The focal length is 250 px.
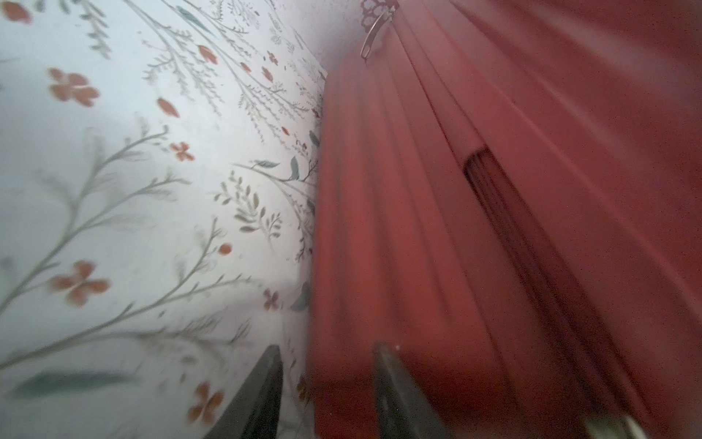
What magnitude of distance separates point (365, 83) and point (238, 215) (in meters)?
0.166

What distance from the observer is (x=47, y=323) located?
0.236 ft

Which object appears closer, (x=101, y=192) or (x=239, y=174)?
(x=101, y=192)

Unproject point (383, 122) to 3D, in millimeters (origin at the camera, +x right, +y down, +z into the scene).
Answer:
(36, -65, 179)

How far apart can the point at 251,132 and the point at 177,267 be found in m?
0.111

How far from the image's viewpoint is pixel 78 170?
0.302 feet

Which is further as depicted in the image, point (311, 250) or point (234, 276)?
point (311, 250)

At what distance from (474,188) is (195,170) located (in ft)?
0.461

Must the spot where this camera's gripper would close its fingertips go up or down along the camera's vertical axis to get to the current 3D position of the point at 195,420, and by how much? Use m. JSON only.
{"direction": "down", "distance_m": 0.019}

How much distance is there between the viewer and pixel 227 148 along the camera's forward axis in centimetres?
15.7

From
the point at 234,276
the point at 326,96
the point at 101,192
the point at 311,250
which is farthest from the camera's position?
the point at 326,96

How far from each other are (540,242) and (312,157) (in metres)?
0.186

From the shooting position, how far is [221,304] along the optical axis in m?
0.113

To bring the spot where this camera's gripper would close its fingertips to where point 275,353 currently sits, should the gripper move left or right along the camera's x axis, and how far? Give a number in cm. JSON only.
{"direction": "left", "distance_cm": 2.1}

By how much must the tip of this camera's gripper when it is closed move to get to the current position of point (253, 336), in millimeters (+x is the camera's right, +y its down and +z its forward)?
(-39, 4, 24)

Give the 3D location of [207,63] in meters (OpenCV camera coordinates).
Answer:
(-0.090, -0.104, 0.175)

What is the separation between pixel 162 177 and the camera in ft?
0.382

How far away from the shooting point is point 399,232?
0.123 m

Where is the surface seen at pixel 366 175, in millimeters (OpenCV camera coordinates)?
(21, -26, 160)

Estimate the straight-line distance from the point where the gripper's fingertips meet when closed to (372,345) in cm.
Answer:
1.9

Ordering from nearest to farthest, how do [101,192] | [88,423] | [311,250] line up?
1. [88,423]
2. [101,192]
3. [311,250]

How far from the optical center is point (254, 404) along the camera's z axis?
6.5cm

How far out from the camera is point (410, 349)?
0.095 metres

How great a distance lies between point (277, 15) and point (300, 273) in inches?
12.78

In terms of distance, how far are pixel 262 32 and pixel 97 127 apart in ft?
0.738

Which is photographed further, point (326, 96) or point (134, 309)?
point (326, 96)

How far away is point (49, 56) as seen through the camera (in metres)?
0.100
